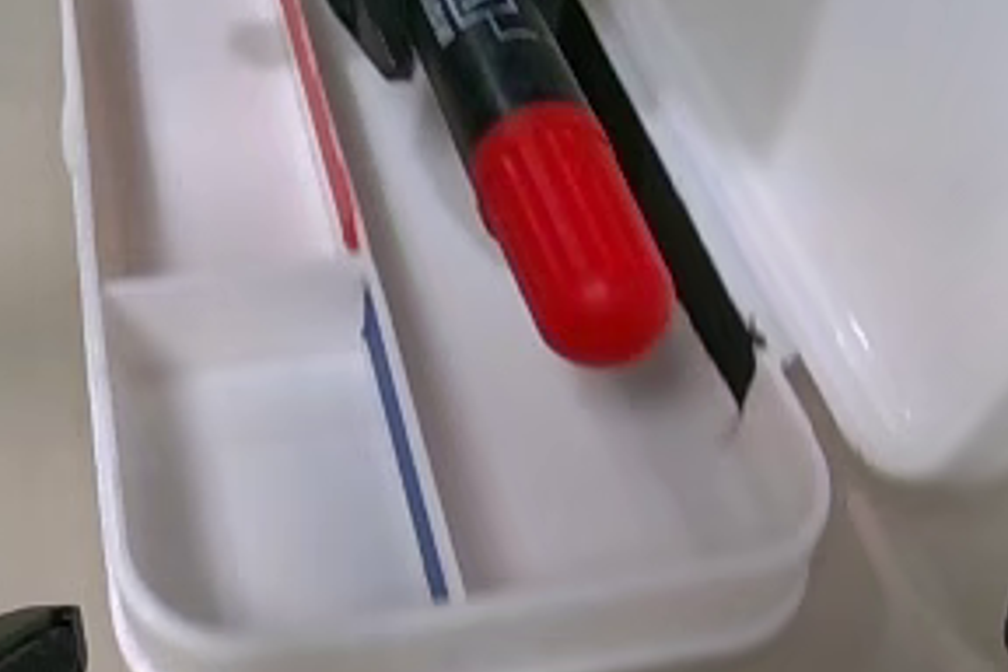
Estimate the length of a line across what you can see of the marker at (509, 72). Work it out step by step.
Real size ≈ 1.7 cm
Opposite edges: (442, 106), (558, 48)
Size in the image = √((558 - 442)² + (106 - 48)²) = 130 px
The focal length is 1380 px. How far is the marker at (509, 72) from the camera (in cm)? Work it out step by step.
Depth = focal length × real size / size in the image = 1380 × 1.7 / 130 = 18.0 cm
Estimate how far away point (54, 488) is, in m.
0.193
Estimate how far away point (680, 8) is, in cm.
22.2
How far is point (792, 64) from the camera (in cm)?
19.5
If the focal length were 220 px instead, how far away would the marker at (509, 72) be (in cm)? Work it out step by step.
Depth = focal length × real size / size in the image = 220 × 1.7 / 130 = 2.9 cm
